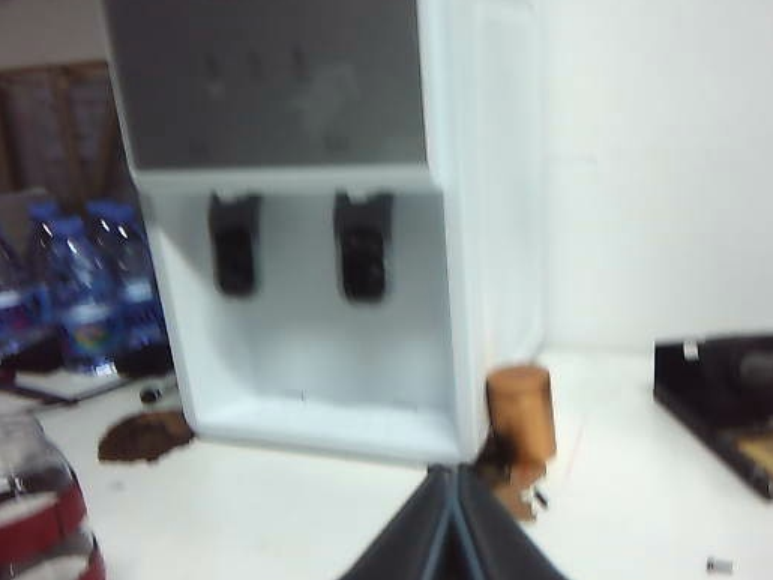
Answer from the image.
* **real length of the bottle seen at [87, 313]:** 16.7 centimeters
* **the bottle seen at [87, 313] z distance from camera:** 71.4 centimeters
